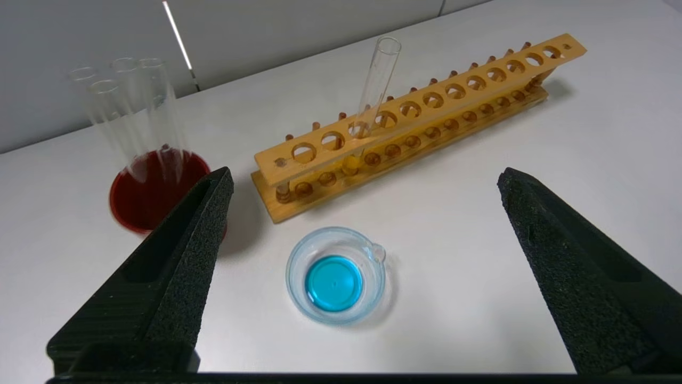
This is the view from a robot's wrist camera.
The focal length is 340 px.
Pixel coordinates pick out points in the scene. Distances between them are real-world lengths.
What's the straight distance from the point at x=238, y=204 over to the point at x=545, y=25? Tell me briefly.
Approximately 23 inches.
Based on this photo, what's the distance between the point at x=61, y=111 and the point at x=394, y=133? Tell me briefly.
My estimate is 15 inches.
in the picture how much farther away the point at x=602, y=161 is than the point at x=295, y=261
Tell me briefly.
Roughly 4 inches farther from the camera.
